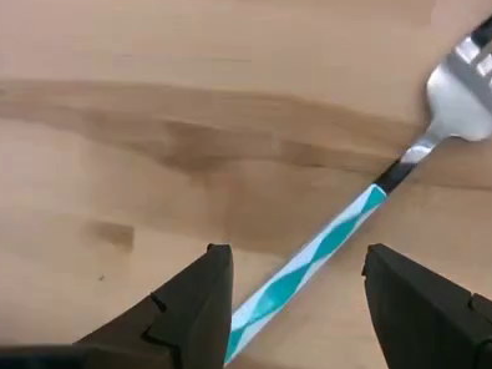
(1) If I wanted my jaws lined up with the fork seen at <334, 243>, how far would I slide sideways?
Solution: 0.5 inches to the right.
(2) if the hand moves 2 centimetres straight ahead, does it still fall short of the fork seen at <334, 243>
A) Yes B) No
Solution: A
